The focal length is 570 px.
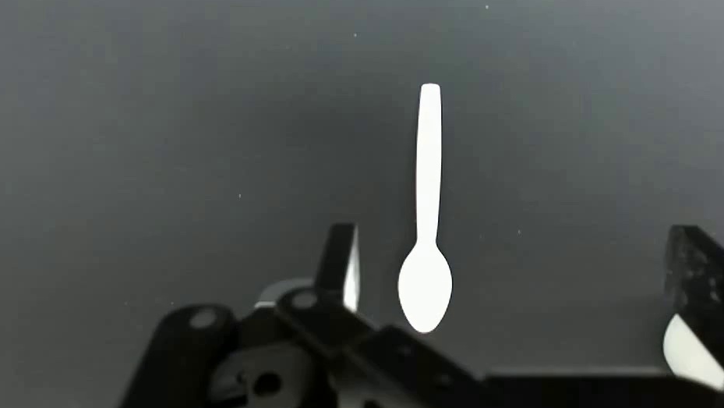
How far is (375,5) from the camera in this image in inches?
11.51

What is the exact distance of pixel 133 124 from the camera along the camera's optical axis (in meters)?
0.318

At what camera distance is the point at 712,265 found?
5.13 inches

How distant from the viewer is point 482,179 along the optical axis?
0.325 m

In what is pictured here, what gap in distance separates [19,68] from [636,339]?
0.391 meters

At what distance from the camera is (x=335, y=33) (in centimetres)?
29.8

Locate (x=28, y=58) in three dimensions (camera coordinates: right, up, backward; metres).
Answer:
(-0.171, 0.076, -0.306)

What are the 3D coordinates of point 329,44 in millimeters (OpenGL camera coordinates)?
(-17, 84, -300)

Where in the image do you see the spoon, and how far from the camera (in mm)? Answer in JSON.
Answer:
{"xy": [428, 206], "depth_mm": 330}

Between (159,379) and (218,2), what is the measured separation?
241mm

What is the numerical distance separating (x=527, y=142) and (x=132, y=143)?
0.218m

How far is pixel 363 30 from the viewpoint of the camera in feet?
0.974

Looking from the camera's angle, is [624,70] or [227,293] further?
[227,293]

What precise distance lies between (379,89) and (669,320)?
0.237 m

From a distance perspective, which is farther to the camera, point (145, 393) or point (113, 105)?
point (113, 105)

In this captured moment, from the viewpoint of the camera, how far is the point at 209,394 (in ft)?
0.314

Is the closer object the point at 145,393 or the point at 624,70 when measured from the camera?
the point at 145,393

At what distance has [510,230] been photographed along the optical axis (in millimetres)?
336
